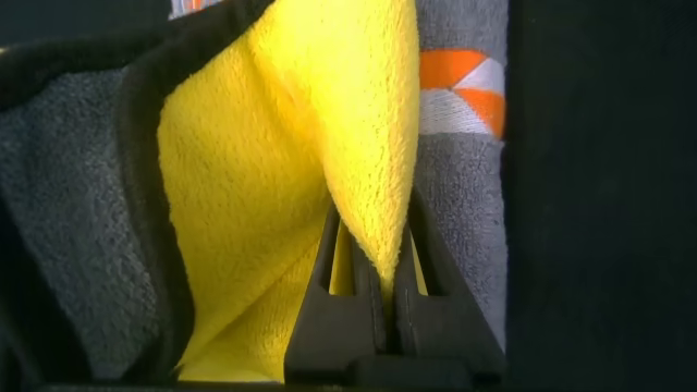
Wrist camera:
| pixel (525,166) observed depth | 170 millimetres |
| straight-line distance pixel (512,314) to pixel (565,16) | 144 millimetres |
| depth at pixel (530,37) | 168 millimetres |
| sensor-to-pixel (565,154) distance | 167 millimetres |
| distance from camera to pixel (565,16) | 165 millimetres |
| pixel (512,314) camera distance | 170 millimetres |
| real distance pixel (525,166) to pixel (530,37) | 62 millimetres |
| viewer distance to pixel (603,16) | 162 millimetres |
